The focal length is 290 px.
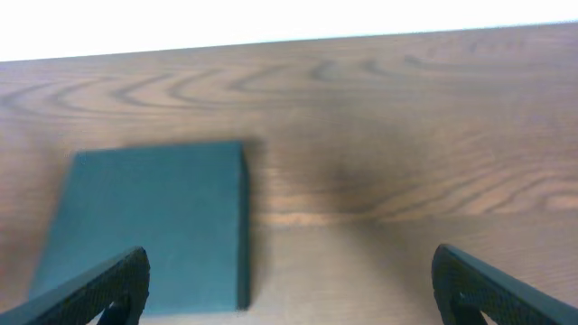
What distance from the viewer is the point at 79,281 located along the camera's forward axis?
2.79 inches

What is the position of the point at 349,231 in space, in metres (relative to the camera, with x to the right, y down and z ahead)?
(0.082, 0.091, 0.378)

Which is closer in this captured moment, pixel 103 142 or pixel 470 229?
pixel 470 229

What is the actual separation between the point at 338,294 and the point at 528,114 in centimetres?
40.4

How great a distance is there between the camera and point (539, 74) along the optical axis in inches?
19.05

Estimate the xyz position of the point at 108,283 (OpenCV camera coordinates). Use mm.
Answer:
(-47, 32, 77)

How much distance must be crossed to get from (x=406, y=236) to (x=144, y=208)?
1.035 ft

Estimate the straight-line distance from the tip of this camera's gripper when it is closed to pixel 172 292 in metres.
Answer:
0.225

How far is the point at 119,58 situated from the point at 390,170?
52.0 centimetres

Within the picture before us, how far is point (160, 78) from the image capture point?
51.4cm

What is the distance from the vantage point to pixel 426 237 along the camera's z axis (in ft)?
1.217

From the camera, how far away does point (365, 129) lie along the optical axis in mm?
449

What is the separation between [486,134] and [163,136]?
1.614ft

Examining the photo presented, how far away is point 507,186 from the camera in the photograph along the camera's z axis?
397 mm

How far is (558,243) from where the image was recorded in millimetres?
360

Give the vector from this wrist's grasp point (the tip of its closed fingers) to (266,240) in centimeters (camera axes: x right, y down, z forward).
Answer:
(-2.5, 6.8, 28.3)

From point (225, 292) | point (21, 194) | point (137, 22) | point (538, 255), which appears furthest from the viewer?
point (137, 22)

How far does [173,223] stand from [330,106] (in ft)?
0.963

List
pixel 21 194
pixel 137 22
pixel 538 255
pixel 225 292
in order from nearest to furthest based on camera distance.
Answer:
1. pixel 225 292
2. pixel 538 255
3. pixel 21 194
4. pixel 137 22

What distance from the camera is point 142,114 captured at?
0.479 meters

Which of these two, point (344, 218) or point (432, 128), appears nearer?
point (344, 218)

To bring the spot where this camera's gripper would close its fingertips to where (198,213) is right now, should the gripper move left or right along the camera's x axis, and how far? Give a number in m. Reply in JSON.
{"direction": "left", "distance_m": 0.092}

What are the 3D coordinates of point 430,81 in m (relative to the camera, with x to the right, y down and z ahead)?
(0.241, -0.133, 0.487)

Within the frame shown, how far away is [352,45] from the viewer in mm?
533

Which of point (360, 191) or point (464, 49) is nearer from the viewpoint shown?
point (360, 191)

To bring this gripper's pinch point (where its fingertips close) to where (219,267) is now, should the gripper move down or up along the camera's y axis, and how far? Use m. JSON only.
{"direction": "down", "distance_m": 0.068}

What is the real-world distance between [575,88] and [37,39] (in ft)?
3.014
